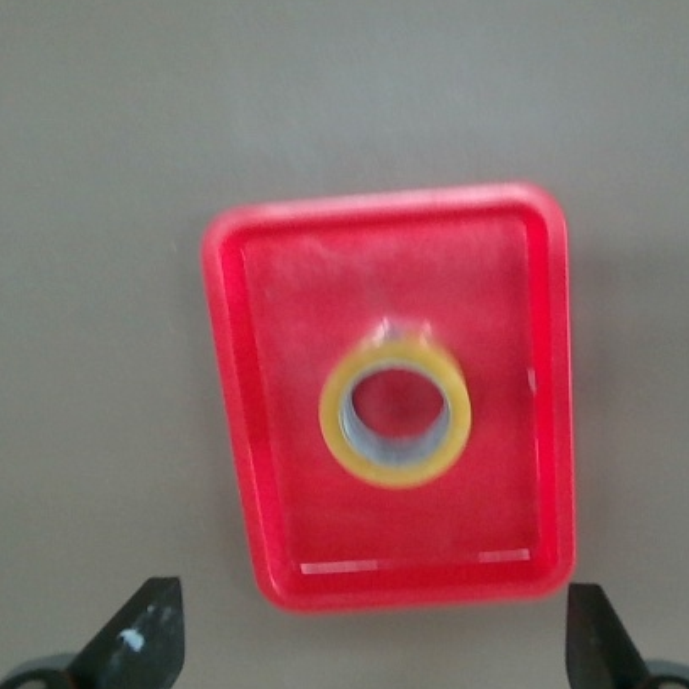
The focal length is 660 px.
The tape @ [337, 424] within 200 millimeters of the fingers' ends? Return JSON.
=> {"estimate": false}
